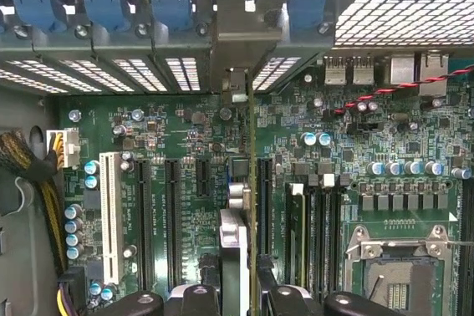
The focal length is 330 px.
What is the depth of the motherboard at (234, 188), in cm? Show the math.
Physical size ≈ 27.6 cm
Edges: (64, 178), (462, 203)
Size in the image = √((462 − 64)² + (203 − 178)²) = 399 px
Distance from the camera = focal length × physical size ÷ size in the image = 330 × 27.6 ÷ 399 = 22.8 cm
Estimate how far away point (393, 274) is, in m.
0.23
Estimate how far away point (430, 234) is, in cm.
22.8
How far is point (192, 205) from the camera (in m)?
0.23
